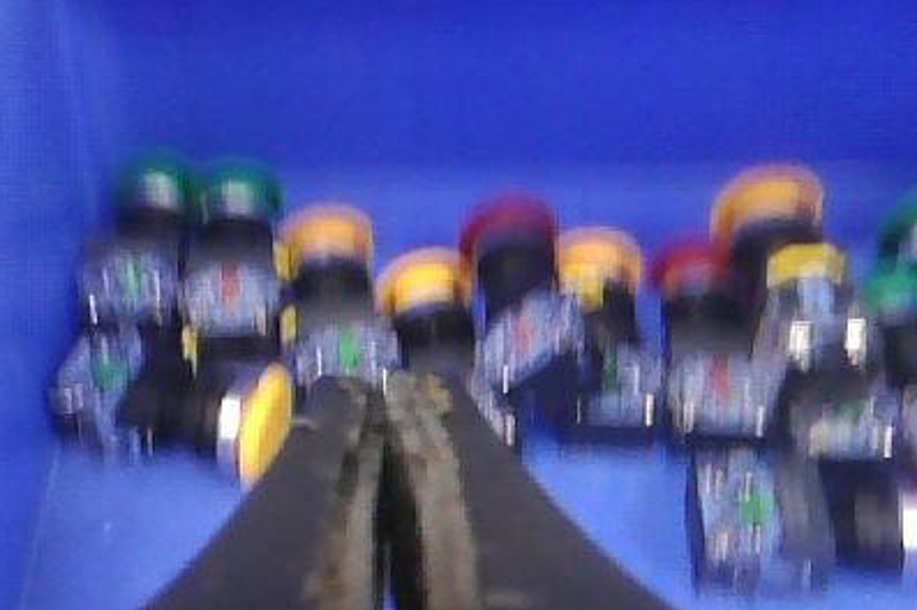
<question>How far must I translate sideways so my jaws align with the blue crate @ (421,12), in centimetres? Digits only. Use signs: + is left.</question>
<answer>-2.0</answer>
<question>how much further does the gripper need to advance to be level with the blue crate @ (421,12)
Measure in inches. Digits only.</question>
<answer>12.7</answer>
